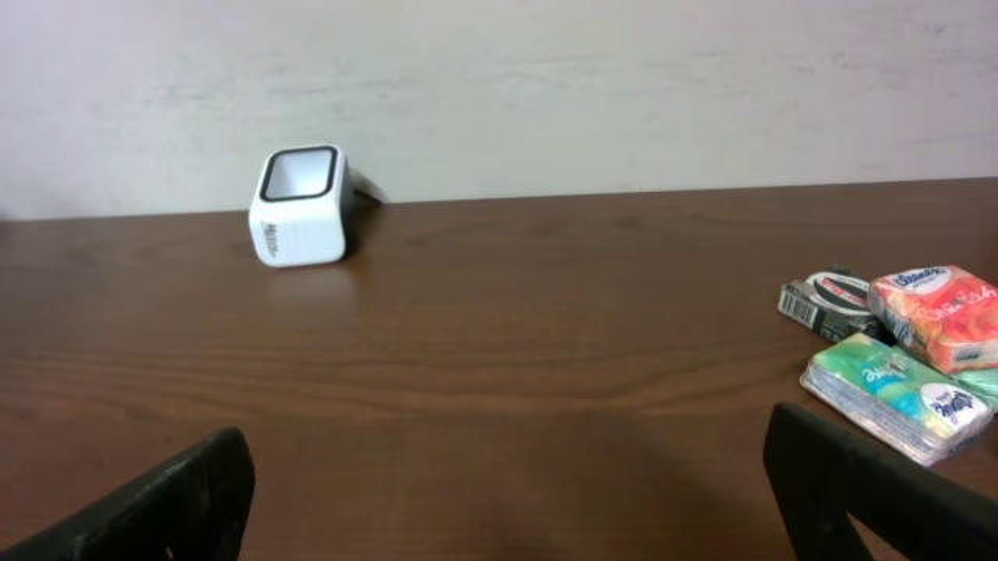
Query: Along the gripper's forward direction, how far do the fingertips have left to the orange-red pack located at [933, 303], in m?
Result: 0.203 m
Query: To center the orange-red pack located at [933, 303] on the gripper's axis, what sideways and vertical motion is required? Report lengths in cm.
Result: Right 26.7 cm; down 7.0 cm
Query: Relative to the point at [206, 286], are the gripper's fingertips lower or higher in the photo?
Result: Lower
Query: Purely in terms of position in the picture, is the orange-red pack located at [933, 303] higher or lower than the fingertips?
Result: Higher
